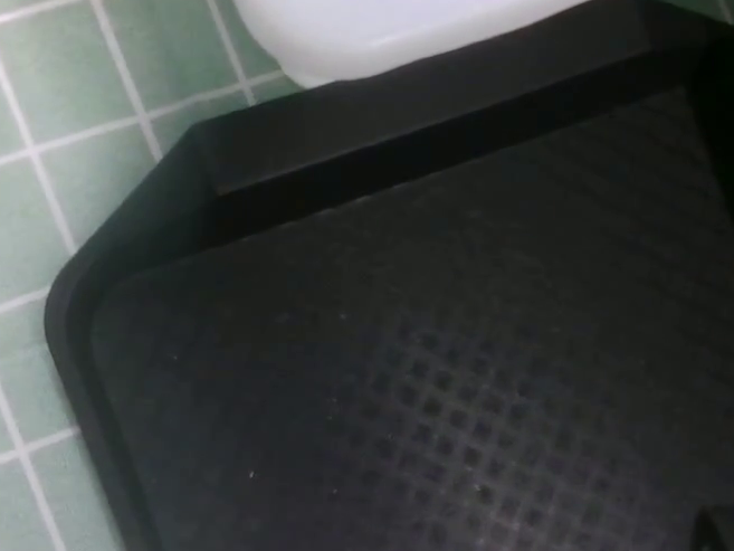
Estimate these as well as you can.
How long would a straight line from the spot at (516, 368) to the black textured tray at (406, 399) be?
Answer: Around 1.8 inches.
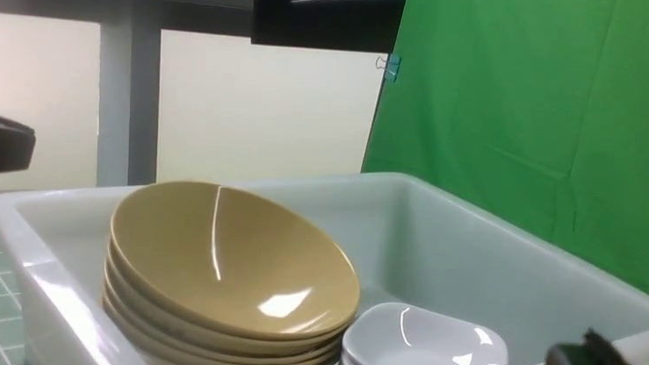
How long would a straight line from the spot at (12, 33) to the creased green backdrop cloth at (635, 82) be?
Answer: Around 40.6 inches.
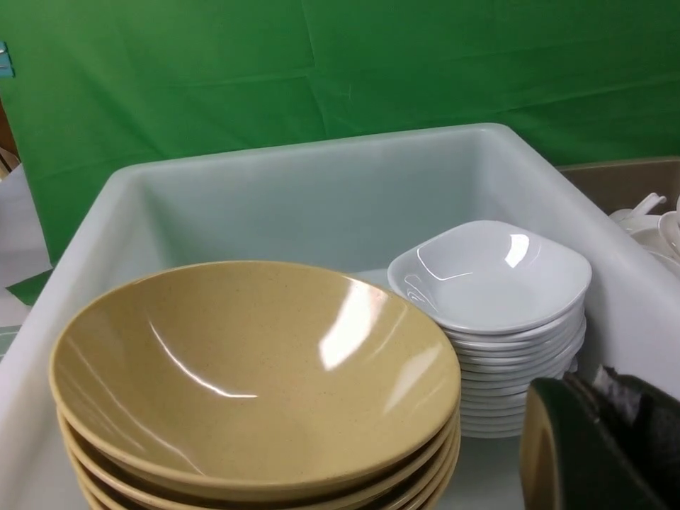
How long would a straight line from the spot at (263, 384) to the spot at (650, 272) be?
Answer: Around 10.3 inches.
